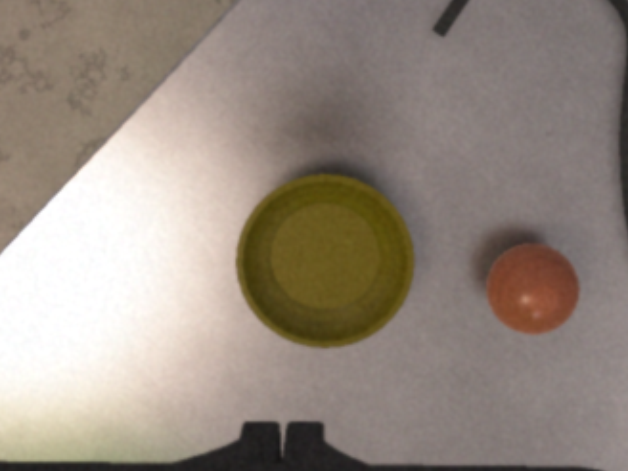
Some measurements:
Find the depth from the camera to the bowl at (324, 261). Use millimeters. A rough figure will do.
402
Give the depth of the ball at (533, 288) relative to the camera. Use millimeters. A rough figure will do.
368
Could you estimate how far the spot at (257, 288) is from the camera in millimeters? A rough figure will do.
398
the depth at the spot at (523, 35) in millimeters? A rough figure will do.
384
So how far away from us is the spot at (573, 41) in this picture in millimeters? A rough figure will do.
384
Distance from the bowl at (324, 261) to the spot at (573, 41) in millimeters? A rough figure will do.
145
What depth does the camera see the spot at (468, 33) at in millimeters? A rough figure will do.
384
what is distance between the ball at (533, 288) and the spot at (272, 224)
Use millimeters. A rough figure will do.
116
